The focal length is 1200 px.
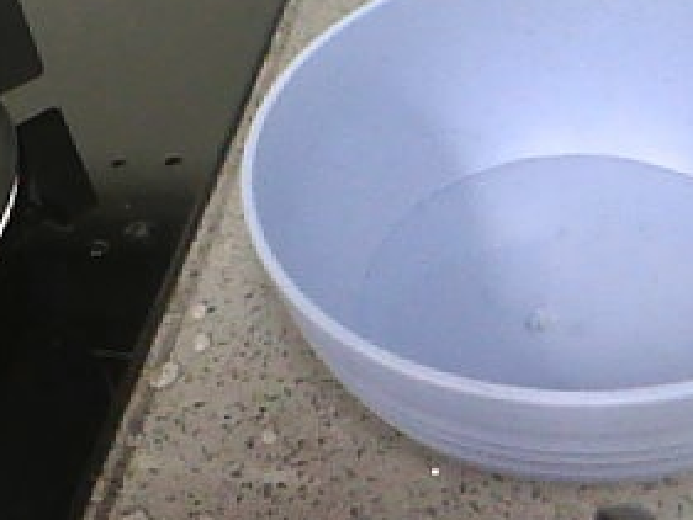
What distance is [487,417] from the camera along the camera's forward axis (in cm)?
23.3

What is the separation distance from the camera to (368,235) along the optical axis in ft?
1.07

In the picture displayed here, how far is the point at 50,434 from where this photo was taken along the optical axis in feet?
1.05

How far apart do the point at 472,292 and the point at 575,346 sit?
3.1 centimetres

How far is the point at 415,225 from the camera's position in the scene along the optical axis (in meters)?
0.34

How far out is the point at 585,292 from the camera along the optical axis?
1.059 ft

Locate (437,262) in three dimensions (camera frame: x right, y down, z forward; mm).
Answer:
(25, 1, 331)

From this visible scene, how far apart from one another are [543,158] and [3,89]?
190 mm

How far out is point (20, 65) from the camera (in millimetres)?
409

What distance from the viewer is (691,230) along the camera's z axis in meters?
0.32

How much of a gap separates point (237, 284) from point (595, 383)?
4.32 inches

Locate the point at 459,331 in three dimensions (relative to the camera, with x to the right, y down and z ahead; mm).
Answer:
(29, 19, 318)

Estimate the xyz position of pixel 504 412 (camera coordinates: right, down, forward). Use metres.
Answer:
(0.029, 0.029, 0.229)

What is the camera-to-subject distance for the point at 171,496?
0.31 m

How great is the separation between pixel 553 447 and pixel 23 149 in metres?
0.23

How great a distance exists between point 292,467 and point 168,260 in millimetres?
84

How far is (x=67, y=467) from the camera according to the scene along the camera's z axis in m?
0.31

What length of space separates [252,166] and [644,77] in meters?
0.11
